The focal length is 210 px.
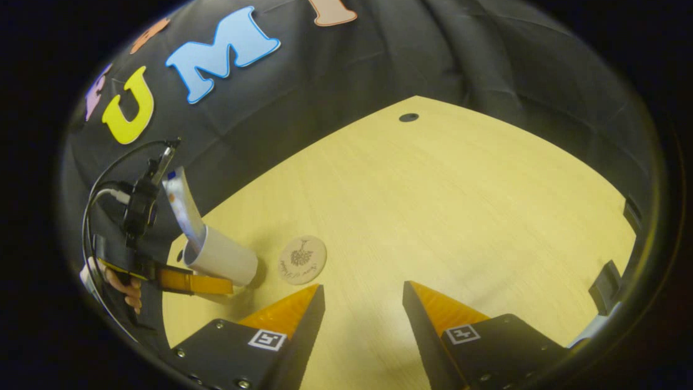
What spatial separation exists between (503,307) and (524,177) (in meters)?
0.223

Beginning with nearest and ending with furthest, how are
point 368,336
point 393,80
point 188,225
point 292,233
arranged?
point 368,336
point 188,225
point 292,233
point 393,80

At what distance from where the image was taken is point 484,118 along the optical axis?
364 mm

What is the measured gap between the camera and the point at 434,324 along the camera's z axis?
7.7 cm

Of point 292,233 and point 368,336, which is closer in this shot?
point 368,336

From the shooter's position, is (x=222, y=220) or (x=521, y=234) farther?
(x=222, y=220)

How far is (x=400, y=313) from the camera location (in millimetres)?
178

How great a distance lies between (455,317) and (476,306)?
0.112m

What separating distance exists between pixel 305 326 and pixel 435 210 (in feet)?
0.778

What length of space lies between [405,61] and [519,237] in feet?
2.321

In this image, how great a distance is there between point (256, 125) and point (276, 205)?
0.339m

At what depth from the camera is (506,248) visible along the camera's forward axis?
171 millimetres

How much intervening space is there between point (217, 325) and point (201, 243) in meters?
0.202

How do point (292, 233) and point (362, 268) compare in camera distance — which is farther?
point (292, 233)

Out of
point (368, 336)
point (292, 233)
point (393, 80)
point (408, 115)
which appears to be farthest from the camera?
point (393, 80)

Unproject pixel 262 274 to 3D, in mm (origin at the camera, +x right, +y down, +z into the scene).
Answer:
(-152, 158, 309)

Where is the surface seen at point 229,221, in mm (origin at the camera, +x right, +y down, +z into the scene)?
(-346, 86, 514)

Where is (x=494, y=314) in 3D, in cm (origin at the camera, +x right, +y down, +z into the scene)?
(15.0, 13.8, 12.5)

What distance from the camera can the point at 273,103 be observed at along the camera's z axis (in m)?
0.551

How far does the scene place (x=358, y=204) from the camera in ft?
1.115

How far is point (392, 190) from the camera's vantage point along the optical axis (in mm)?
331

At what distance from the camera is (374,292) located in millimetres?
211

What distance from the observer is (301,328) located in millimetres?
84
